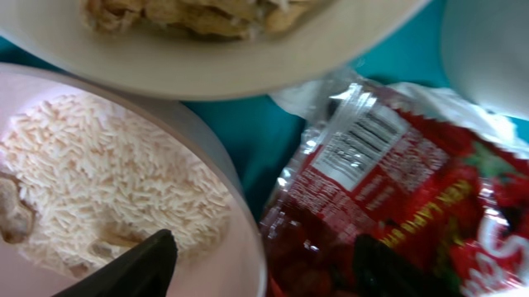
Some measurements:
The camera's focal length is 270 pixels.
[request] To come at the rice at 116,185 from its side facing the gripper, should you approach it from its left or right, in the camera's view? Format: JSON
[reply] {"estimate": "right"}
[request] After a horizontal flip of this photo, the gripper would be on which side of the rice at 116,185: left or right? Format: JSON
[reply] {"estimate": "left"}
